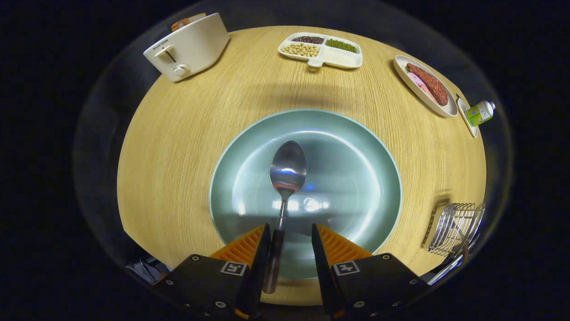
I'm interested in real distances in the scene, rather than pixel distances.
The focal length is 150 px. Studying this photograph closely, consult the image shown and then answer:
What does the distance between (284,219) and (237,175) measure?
0.257 feet

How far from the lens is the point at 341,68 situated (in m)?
0.213

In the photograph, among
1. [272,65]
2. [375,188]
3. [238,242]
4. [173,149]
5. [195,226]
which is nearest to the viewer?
[238,242]

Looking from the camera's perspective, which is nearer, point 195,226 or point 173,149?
point 195,226

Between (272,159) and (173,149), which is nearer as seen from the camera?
(272,159)

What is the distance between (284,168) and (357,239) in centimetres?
13.5

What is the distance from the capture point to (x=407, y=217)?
149mm

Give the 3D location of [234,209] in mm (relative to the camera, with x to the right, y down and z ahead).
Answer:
(-61, 67, 163)

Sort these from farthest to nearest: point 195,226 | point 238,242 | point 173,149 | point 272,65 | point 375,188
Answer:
point 272,65, point 173,149, point 195,226, point 375,188, point 238,242

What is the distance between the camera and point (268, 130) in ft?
0.549

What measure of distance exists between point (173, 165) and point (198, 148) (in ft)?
0.196

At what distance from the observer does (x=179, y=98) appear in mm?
223

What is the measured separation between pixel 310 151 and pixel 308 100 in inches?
3.66

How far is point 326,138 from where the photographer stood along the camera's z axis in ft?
0.563

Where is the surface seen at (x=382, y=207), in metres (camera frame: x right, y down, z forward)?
(0.117, 0.065, 0.144)

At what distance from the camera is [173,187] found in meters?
0.189

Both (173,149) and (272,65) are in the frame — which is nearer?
(173,149)

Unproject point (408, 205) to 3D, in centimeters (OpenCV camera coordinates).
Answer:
(17.9, 7.4, 15.3)

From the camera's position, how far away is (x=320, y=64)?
0.191m

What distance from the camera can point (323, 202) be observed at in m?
0.163

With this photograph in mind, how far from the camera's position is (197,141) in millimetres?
199

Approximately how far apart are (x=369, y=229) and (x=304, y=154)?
0.437ft

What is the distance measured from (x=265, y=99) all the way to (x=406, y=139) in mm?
226
